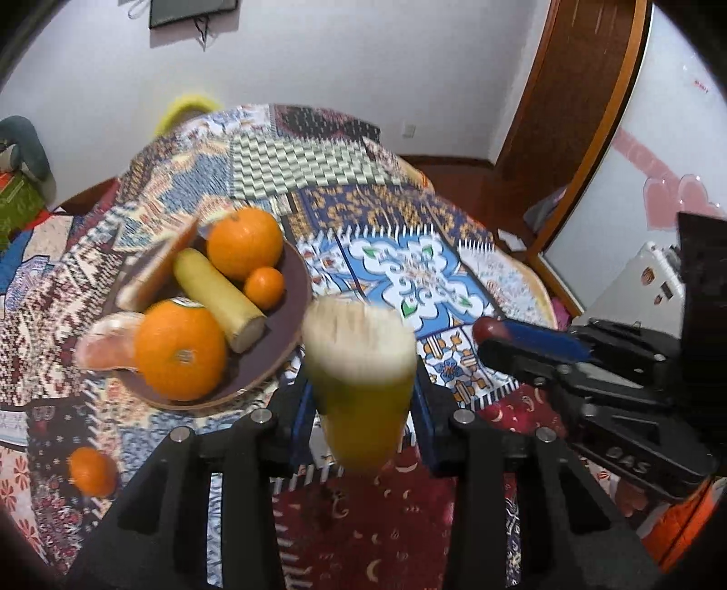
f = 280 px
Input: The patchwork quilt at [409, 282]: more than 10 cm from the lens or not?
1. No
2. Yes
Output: 2
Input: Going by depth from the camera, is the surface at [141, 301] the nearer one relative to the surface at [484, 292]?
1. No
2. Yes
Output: 2
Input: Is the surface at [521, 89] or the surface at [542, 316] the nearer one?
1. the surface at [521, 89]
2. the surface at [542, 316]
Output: 2
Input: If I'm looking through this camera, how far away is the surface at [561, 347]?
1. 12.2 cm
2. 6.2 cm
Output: 1
